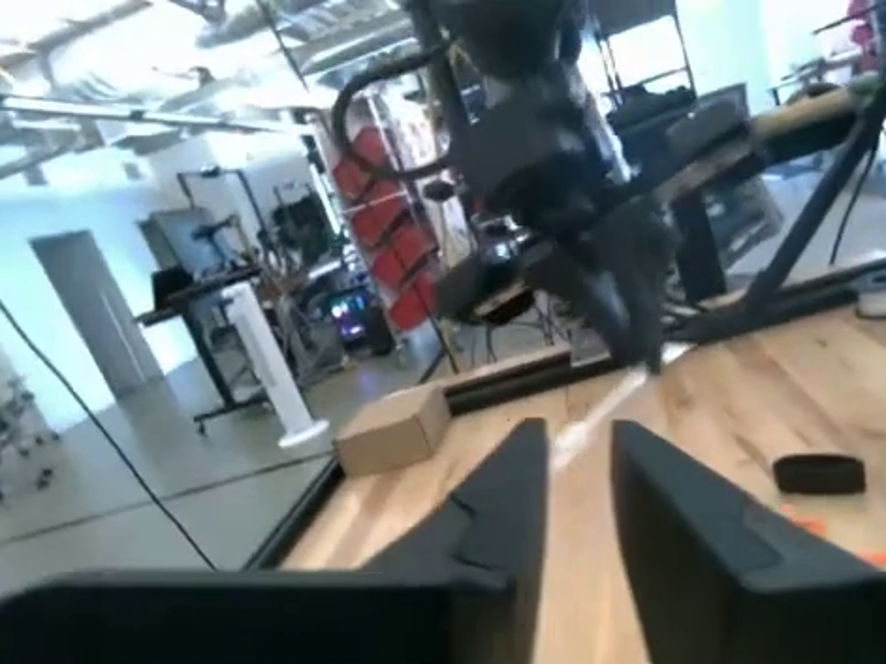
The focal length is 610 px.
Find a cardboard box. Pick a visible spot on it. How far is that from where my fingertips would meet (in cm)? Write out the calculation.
Where the fingertips would meet: pixel (586, 451), depth: about 11.0 cm
Cardboard box: pixel (394, 435), depth: about 66.7 cm
Forward = object depth - fingertip depth = 66.7 - 11.0 = 55.7 cm
Right of the fingertips: about -15.8 cm
Down from the fingertips: about 8.0 cm
Distance = sqrt(forward^2 + right^2 + down^2) = sqrt(55.7^2 + (-15.8)^2 + 8.0^2) = 58.4 cm
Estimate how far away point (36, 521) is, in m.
3.56
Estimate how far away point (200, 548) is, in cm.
248.2
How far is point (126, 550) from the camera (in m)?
2.72
